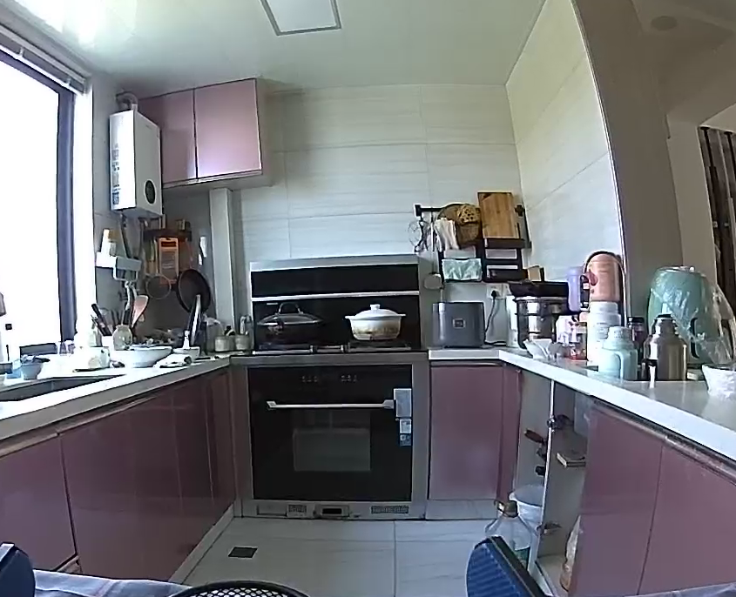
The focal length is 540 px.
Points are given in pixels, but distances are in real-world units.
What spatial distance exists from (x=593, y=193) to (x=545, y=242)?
690mm

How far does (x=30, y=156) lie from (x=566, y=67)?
7.528ft

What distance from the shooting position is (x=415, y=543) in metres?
2.085

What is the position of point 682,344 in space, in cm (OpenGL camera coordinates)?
(83.6, -7.3, -123.3)

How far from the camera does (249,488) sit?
7.759 feet

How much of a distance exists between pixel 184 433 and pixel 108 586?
1.531m

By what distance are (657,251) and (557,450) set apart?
0.773 meters

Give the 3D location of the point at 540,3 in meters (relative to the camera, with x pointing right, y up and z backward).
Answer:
(0.823, 1.320, -2.040)

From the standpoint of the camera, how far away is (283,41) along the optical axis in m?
2.371

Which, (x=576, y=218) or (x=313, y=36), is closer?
(x=576, y=218)

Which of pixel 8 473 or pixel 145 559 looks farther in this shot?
pixel 145 559

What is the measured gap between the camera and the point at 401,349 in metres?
2.398

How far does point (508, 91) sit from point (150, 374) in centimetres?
254.3

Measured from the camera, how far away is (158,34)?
2.117 m

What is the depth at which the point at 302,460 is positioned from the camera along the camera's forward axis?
2374 millimetres

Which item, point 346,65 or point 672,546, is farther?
point 346,65

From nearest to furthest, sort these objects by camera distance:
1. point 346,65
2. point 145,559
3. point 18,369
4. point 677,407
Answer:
1. point 677,407
2. point 145,559
3. point 18,369
4. point 346,65

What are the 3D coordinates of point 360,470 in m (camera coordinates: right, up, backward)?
(-0.023, -0.781, -2.368)

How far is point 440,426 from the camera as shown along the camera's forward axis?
2.347 meters

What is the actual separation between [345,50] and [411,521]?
2.306 metres

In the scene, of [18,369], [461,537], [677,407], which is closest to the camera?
[677,407]

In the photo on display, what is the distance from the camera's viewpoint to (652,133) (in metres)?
1.708

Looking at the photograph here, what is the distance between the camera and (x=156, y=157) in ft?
8.688
